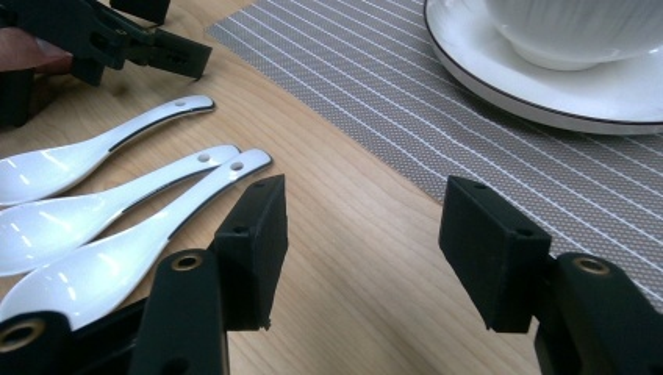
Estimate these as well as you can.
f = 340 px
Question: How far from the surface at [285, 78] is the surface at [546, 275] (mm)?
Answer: 209 mm.

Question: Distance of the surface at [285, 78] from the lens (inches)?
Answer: 9.4 in.

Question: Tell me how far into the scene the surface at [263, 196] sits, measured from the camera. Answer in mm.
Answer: 85 mm.

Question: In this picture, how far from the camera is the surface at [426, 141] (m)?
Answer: 0.196 m.

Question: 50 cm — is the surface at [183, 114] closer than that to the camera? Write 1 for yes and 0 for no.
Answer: 1

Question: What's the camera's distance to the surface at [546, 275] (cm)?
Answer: 6.9 cm.

